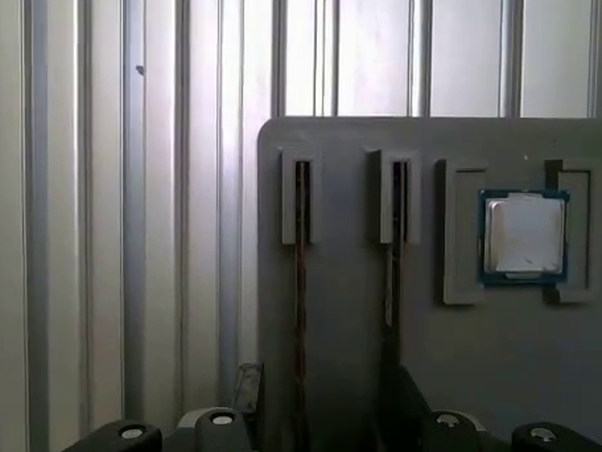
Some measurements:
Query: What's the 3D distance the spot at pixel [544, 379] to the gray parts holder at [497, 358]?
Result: 2.3 cm
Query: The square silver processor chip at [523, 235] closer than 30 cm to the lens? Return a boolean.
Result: true
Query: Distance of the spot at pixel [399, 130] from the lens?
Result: 21.2 cm
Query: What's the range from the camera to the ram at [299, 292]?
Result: 21.1 cm
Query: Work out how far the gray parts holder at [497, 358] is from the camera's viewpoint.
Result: 22.1 cm
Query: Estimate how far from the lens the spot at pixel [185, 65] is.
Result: 21.2 cm
